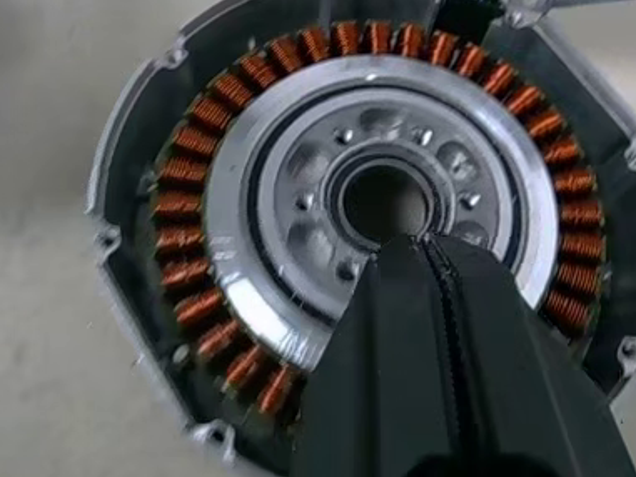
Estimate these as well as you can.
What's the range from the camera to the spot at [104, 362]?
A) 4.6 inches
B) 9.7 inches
A
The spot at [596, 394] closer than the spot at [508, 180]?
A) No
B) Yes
B
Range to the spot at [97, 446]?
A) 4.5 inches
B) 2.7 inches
A
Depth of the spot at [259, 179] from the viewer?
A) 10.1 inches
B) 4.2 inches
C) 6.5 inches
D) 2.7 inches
B
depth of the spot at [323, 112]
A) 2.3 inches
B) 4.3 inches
B
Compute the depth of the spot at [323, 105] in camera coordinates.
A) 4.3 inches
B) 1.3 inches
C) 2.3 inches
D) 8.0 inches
A
